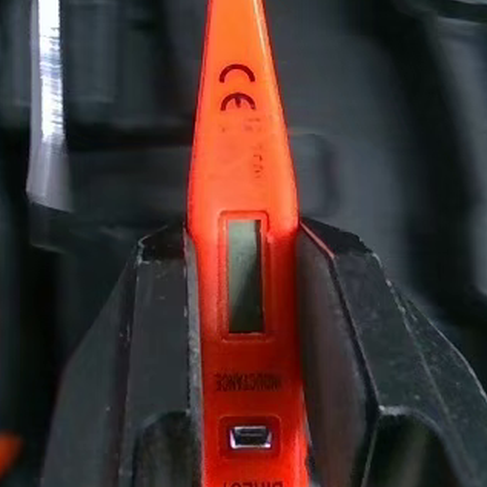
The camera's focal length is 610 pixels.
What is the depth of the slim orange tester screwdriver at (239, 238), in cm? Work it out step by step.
True span ≈ 1.5 cm
Endpoints: (191, 240), (296, 236)
Apparent span = √((296 - 191)² + (240 - 236)²) = 105 px
Distance = focal length · true span / apparent span = 610 · 1.5 / 105 = 8.7 cm
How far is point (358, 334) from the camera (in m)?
0.066
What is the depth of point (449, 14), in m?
0.128
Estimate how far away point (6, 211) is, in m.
0.113
